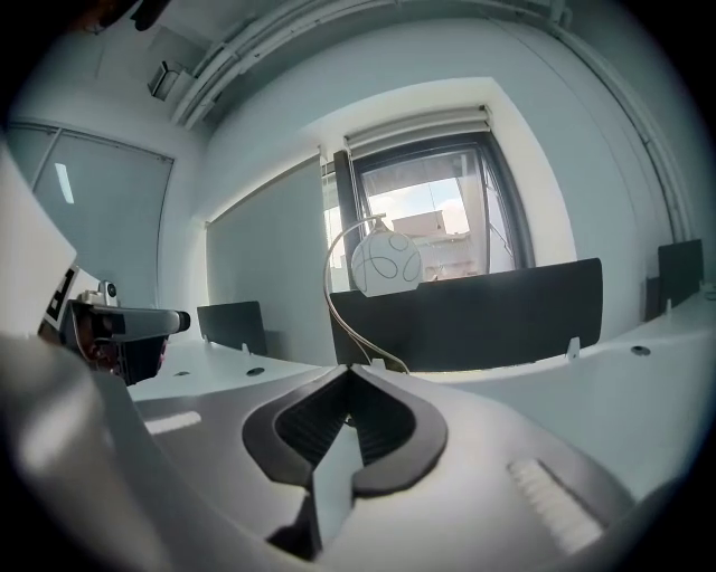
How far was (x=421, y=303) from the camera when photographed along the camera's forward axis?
411 mm

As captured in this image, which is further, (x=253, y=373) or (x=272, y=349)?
(x=272, y=349)

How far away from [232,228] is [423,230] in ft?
4.364

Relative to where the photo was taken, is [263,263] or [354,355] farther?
[263,263]

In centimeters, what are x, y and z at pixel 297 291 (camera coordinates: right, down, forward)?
(-30.7, 4.1, 82.0)

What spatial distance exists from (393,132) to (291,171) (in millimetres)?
582

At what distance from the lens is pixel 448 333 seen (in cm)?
38.9

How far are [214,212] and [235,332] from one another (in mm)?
1046

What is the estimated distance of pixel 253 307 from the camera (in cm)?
65.7

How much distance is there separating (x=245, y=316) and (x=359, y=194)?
2.736 ft

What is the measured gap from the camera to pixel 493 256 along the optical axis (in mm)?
802

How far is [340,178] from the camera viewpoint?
81.5cm

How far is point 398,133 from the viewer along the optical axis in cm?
65.0

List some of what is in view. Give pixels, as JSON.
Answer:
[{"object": "lamp", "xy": [385, 263]}]

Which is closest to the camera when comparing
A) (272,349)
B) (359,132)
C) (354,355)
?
(354,355)

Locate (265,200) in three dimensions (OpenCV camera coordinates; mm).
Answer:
(-566, -505, 901)

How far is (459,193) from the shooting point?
84.1 centimetres

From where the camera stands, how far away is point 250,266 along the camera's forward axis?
0.965 m
